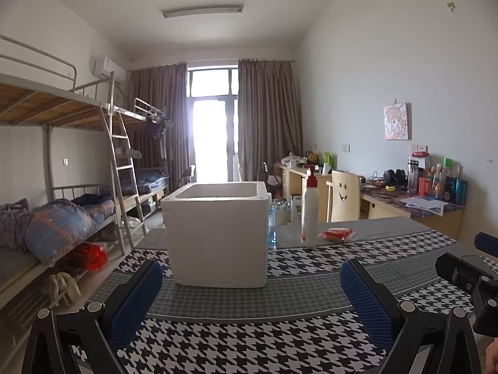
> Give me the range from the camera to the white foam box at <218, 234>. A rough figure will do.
328 mm
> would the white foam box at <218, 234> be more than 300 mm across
No
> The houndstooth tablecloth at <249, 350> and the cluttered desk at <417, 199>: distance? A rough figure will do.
1197 mm
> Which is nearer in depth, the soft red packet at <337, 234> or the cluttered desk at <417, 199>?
The soft red packet
